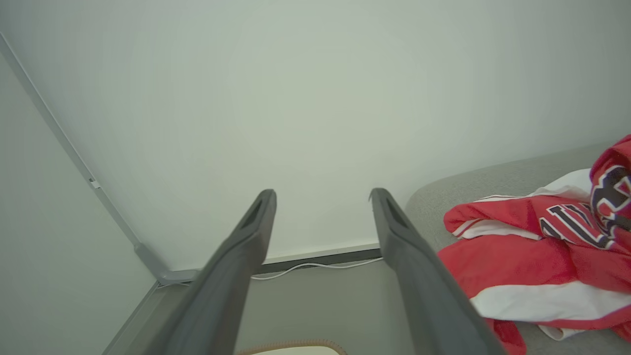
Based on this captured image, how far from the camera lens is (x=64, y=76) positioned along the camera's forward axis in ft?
1.831

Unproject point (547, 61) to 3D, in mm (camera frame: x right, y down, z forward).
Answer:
(456, -224, 456)

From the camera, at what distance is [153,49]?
52.1cm

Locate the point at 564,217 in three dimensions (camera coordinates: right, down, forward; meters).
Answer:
(0.220, 0.036, 0.206)

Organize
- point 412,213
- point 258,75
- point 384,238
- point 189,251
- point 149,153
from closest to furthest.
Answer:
point 384,238, point 412,213, point 258,75, point 149,153, point 189,251

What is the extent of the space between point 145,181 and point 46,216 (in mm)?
224

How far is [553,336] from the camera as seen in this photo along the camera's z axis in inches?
7.74

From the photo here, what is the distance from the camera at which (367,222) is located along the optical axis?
0.680 metres

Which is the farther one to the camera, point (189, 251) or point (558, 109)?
point (189, 251)

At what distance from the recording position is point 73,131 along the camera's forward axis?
62.3cm

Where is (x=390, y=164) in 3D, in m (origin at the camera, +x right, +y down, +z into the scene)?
(0.185, -0.027, 0.598)

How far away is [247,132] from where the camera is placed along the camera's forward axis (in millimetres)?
595

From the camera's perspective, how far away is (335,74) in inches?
20.35

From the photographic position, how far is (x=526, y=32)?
1.443 feet

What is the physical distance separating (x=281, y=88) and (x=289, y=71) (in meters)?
0.042

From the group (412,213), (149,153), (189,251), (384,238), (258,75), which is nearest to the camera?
(384,238)

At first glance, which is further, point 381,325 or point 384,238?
point 381,325

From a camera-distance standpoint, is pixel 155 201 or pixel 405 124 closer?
pixel 405 124

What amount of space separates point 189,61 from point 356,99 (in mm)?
378

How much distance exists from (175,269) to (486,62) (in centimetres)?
104.9

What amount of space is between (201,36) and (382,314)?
744 mm

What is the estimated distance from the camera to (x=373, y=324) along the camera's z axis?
0.562 meters

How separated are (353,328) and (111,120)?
78.7 cm
